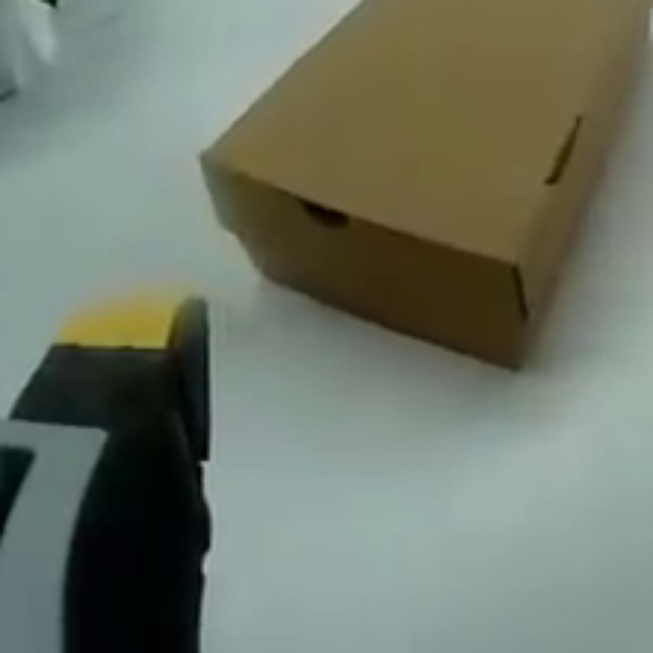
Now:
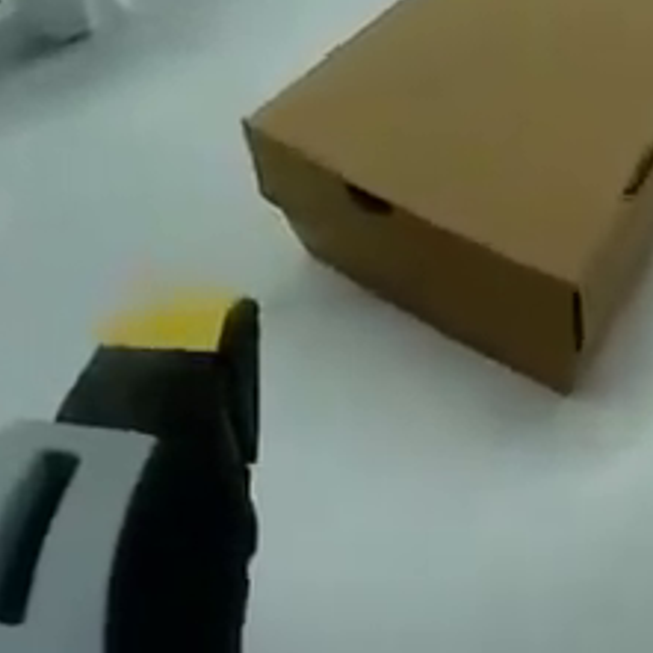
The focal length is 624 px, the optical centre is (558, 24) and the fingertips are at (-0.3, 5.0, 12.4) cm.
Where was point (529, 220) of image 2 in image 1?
[465, 215]
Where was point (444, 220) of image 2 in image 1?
[393, 222]
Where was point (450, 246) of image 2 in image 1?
[400, 247]
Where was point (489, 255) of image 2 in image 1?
[435, 248]
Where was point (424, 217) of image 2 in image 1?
[375, 221]
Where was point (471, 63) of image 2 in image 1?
[395, 88]
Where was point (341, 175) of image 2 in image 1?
[296, 194]
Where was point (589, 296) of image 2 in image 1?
[528, 274]
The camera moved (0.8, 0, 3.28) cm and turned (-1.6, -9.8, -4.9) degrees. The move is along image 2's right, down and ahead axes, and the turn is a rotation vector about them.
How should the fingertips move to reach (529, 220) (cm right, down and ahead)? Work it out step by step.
Same point in image 1: (465, 215)
Lens distortion: too large to triangulate
Estimated depth ≈ 19.1 cm
Right of the camera ≈ -0.9 cm
Down from the camera ≈ 6.2 cm
Offset = (right, down, depth) − fingertips = (-0.9, 6.2, 19.1) − (-0.3, 5.0, 12.4) = (-0.6, 1.2, 6.7) cm
Between the fingers? no
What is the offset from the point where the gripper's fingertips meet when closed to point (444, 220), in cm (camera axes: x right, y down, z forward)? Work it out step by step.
Same point in image 1: (393, 222)
Lens distortion: too large to triangulate
Estimated depth ≈ 19.1 cm
Right of the camera ≈ -3.7 cm
Down from the camera ≈ 6.3 cm
Offset = (right, down, depth) − fingertips = (-3.7, 6.3, 19.1) − (-0.3, 5.0, 12.4) = (-3.4, 1.3, 6.7) cm
Between the fingers? no
